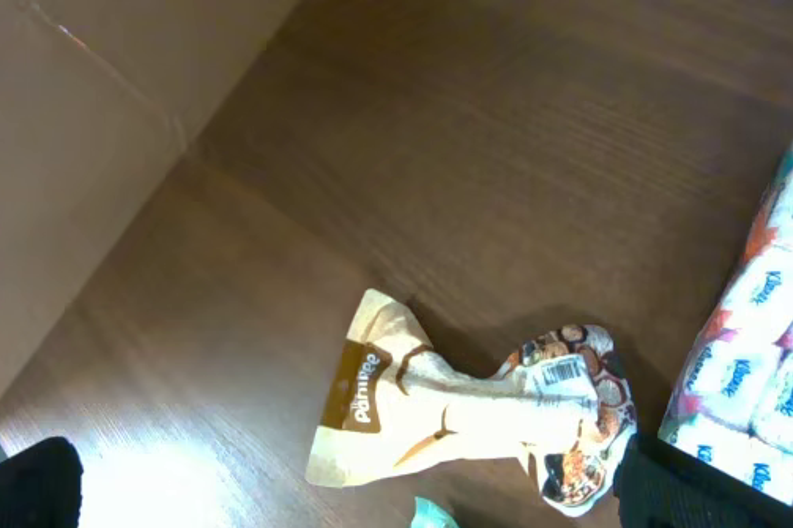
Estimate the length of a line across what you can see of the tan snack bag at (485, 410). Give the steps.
Actual size ≈ 20.8 cm
Opposite edges: (331, 385), (630, 434)
Apparent size = √((630 − 331)² + (434 − 385)²) = 303 px
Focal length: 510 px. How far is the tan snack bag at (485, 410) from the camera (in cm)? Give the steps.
Depth = focal length × actual size ÷ apparent size = 510 × 20.8 ÷ 303 = 35.0 cm
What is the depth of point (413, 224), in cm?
44.9
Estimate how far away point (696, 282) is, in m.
0.357
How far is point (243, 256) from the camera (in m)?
0.505
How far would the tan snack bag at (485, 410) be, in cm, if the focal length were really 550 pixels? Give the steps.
Depth = focal length × actual size ÷ apparent size = 550 × 20.8 ÷ 303 = 37.8 cm
